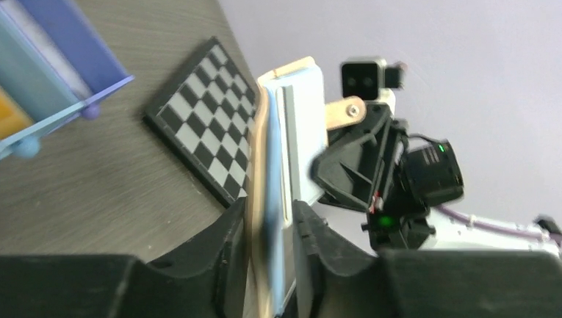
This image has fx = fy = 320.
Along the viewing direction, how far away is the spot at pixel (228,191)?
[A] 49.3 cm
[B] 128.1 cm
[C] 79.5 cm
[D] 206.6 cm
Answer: [A]
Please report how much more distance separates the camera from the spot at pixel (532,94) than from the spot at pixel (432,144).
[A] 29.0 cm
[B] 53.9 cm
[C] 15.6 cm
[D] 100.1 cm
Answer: [A]
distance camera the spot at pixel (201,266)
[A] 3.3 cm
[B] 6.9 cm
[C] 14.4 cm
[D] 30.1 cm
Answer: [B]
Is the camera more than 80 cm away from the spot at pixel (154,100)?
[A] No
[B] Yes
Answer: [A]
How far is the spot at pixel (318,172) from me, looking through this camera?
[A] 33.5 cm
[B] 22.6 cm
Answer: [B]
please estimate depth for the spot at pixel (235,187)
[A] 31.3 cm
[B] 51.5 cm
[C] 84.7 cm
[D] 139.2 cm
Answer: [B]
